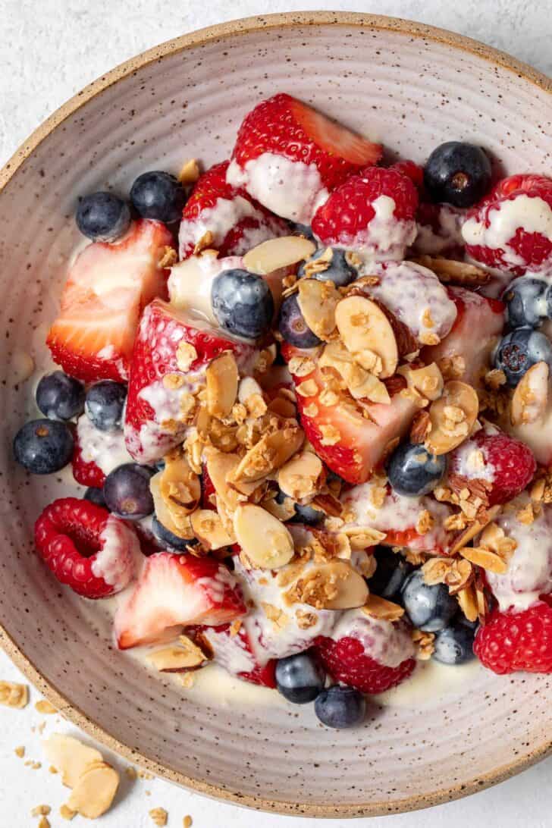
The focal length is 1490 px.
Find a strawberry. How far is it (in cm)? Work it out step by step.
Location: (162, 360)
Edge pixels: (137, 461), (190, 317)
Size in pixels = √((190 − 137)² + (461 − 317)²) = 153 px
Real size ≈ 3.3 cm
Distance = focal length × real size / size in pixels = 1490 × 3.3 / 153 = 32.1 cm
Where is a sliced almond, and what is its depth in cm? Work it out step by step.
Location: (367, 334)
Edge pixels: (345, 299), (392, 374)
Size in pixels = √((392 − 345)² + (374 − 299)²) = 89 px
Real size ≈ 1.8 cm
Distance = focal length × real size / size in pixels = 1490 × 1.8 / 89 = 30.1 cm
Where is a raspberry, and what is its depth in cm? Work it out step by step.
Location: (359, 666)
Edge pixels: (316, 649), (401, 681)
Size in pixels = √((401 − 316)² + (681 − 649)²) = 91 px
Real size ≈ 2.0 cm
Distance = focal length × real size / size in pixels = 1490 × 2.0 / 91 = 32.7 cm
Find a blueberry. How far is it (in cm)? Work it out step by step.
Location: (243, 303)
Edge pixels: (223, 271), (261, 335)
Size in pixels = √((261 − 223)² + (335 − 271)²) = 74 px
Real size ≈ 1.6 cm
Distance = focal length × real size / size in pixels = 1490 × 1.6 / 74 = 32.2 cm
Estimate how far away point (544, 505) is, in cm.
32.4
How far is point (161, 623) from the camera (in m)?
0.33
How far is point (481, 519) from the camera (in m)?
0.31
